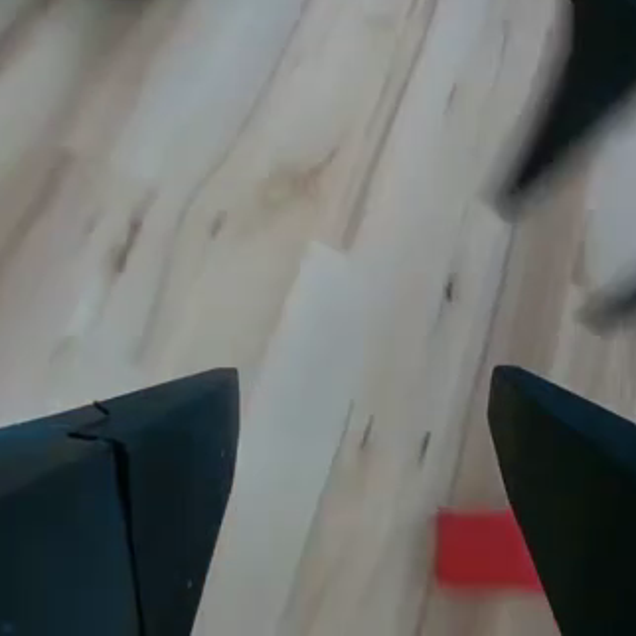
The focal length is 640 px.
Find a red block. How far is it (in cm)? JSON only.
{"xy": [482, 550], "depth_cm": 26.3}
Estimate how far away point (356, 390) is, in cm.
29.4
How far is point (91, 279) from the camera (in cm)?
29.7
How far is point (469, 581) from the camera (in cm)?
25.9
